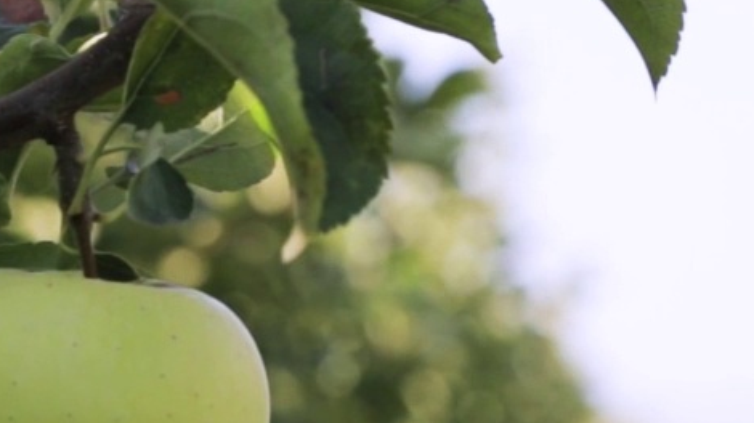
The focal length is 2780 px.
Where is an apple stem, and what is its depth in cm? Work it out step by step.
Pixel: (76, 191)
Edges: (61, 122), (92, 276)
Apparent size = √((92 − 61)² + (276 − 122)²) = 157 px
Real size ≈ 3.3 cm
Distance = focal length × real size / apparent size = 2780 × 3.3 / 157 = 58.4 cm
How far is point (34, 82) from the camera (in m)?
0.576
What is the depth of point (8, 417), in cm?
58.8
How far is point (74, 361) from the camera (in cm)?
59.0
